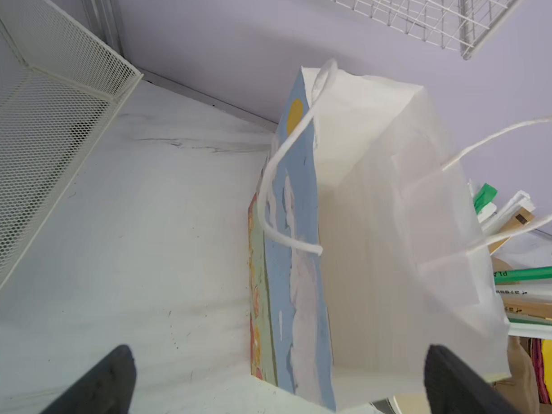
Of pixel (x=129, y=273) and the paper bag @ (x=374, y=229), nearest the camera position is the paper bag @ (x=374, y=229).
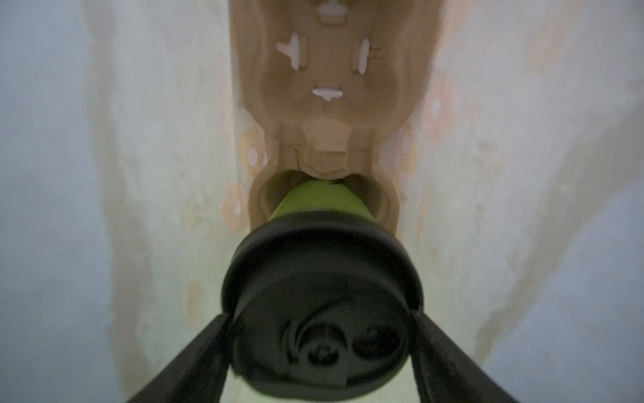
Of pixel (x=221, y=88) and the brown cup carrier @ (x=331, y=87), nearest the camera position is the brown cup carrier @ (x=331, y=87).
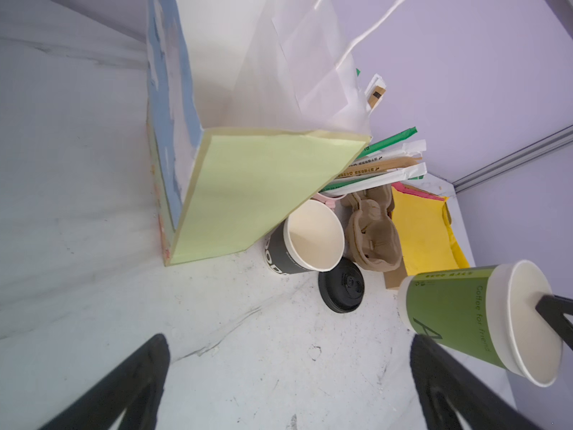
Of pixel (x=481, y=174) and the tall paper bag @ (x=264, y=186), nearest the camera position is the tall paper bag @ (x=264, y=186).
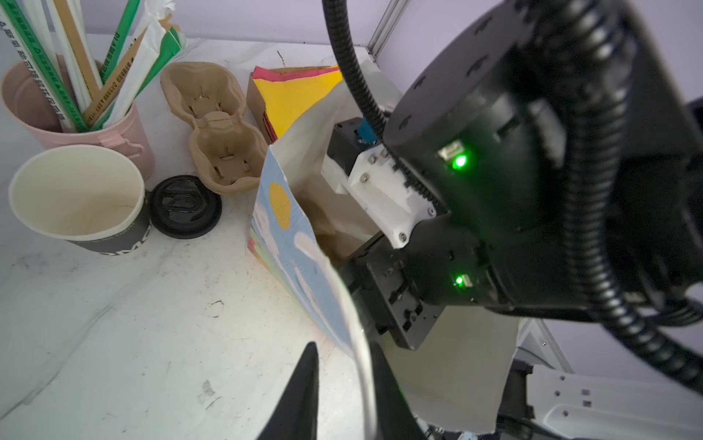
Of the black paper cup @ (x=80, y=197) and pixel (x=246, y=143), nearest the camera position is the black paper cup @ (x=80, y=197).
